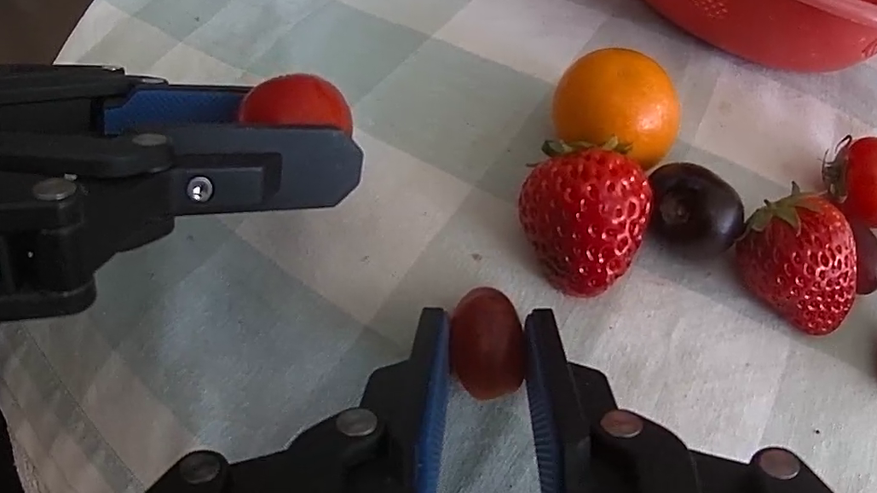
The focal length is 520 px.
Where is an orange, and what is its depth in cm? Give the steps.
Location: (617, 91)
Edge pixels: (559, 82), (679, 123)
Span in the image = sqrt((679 - 559)**2 + (123 - 82)**2) = 127 px
True span ~ 3.5 cm
Depth = focal length * true span / span in the image = 520 * 3.5 / 127 = 14.3 cm
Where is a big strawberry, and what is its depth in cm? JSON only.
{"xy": [797, 249], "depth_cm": 11.4}
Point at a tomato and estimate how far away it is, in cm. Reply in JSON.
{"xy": [291, 99], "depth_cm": 10.8}
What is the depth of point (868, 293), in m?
0.13
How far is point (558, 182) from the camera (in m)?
0.12
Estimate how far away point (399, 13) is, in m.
0.21
